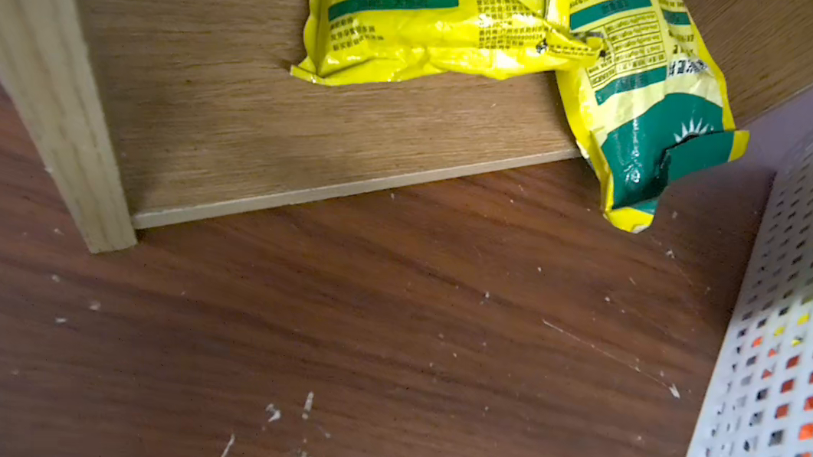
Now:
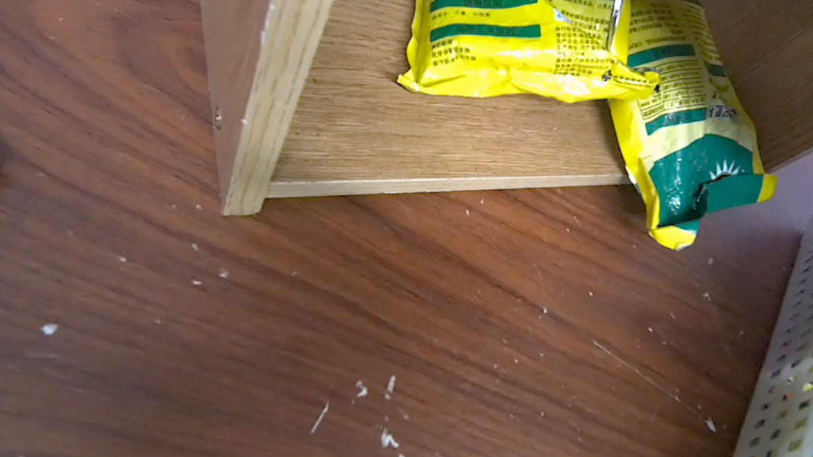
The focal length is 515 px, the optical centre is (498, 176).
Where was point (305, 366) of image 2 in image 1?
[204, 396]
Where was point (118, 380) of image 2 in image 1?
out of view
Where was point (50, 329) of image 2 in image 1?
out of view
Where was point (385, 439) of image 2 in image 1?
out of view
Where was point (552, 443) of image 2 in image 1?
[498, 437]
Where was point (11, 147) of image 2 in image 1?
out of view
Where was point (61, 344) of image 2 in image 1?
out of view
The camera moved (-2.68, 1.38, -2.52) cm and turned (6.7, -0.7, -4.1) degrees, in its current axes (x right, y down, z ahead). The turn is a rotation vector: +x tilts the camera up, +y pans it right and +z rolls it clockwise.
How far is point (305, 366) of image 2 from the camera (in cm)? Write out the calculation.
In image 1: (204, 396)
Lens distortion: small, but non-square pixels can throw off triangulation
Estimated depth ≈ 17.5 cm
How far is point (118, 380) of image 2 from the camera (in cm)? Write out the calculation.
In image 1: out of view, so can't triangulate
Estimated depth ≈ 14.8 cm
